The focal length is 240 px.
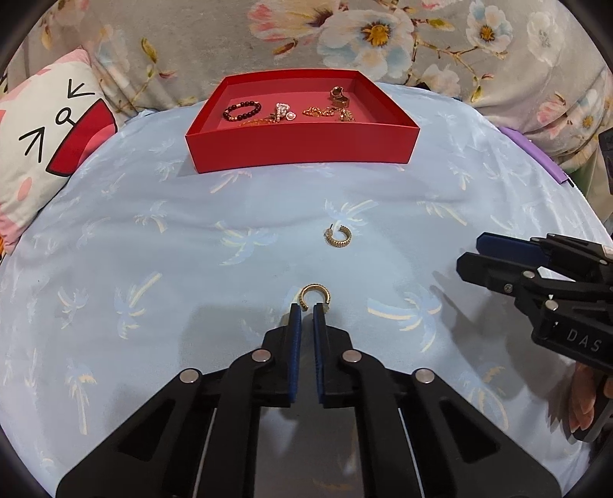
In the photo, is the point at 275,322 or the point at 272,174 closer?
the point at 275,322

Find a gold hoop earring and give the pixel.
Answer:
[314,297]

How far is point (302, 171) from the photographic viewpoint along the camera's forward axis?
22.4cm

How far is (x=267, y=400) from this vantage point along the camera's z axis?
0.209 feet

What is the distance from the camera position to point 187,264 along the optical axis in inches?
5.88

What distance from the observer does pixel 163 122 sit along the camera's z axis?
1.037 ft

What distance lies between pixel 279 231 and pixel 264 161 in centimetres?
9.8

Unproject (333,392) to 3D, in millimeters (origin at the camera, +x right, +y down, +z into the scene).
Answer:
(8, 45, 63)

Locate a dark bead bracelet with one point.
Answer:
(242,111)

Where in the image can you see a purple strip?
(536, 153)

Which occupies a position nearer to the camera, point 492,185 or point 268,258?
point 268,258

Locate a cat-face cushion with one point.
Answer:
(50, 141)

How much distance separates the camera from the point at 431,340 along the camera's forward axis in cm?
11.7

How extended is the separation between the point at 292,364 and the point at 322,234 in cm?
10.7

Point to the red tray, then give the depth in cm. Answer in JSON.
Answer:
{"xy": [302, 149], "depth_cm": 22.1}

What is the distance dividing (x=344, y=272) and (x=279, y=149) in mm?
142

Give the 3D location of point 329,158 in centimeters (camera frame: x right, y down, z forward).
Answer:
(2.4, -9.4, 23.2)

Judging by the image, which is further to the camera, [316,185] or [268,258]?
[316,185]

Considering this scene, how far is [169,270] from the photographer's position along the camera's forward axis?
5.74 inches

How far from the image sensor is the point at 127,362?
101 mm

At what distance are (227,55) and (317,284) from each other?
497 millimetres

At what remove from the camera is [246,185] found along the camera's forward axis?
0.687 feet
